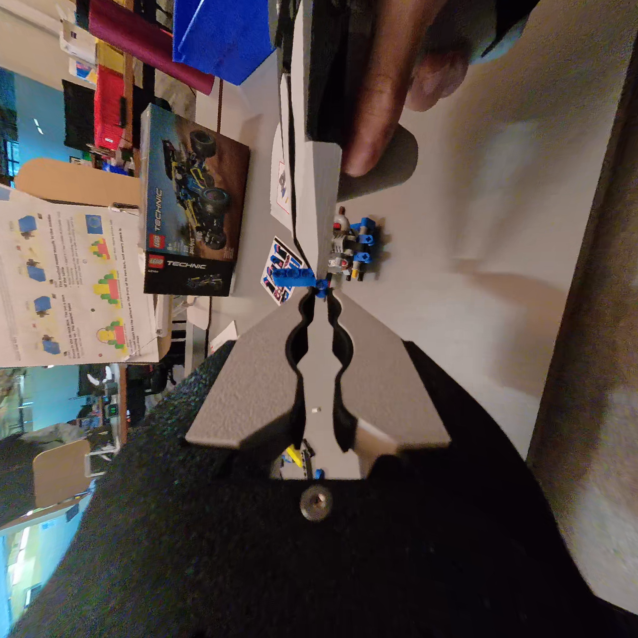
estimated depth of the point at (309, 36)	8.7 centimeters.
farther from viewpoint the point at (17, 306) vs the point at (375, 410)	The point at (17, 306).
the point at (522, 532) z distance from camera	5.0 centimeters.
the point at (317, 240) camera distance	12.8 centimeters.
